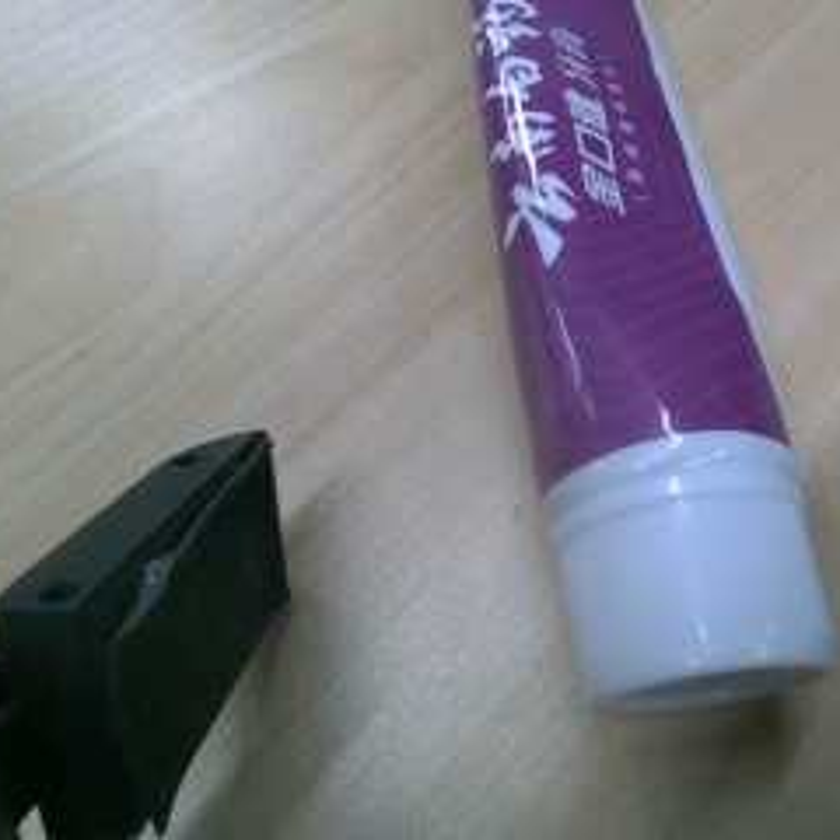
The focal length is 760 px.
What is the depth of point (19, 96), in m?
0.150
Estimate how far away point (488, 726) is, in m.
0.102
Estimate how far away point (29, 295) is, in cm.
12.8
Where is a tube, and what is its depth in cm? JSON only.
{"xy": [670, 481], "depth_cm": 8.7}
